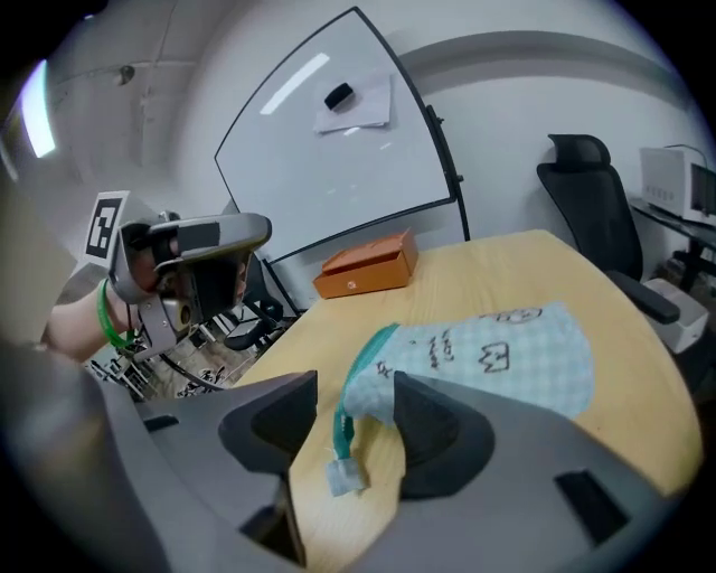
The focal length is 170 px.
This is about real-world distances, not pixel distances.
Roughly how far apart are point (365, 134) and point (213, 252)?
25.65 inches

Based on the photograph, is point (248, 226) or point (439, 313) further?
point (439, 313)

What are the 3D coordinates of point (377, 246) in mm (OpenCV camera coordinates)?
(55, -116, 438)

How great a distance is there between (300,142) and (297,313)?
1.131m

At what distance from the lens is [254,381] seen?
0.257 meters

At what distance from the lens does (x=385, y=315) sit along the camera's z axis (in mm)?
282

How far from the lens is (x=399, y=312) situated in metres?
0.271

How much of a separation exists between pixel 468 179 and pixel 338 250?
873 mm

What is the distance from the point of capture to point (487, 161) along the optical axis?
0.538m

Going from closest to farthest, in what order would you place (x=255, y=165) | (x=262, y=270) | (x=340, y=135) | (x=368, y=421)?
(x=368, y=421) < (x=340, y=135) < (x=255, y=165) < (x=262, y=270)

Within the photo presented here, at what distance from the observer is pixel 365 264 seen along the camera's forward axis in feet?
1.326

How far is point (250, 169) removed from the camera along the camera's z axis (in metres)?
0.728

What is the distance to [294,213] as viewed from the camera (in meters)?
0.788

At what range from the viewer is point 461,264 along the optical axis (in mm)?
315

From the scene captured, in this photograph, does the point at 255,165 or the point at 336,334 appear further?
the point at 255,165

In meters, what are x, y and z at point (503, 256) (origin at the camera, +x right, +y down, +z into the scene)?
(0.293, -0.067, 0.270)

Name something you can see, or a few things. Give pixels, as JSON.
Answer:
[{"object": "pouch", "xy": [492, 358]}]

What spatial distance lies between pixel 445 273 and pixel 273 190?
2.954 feet
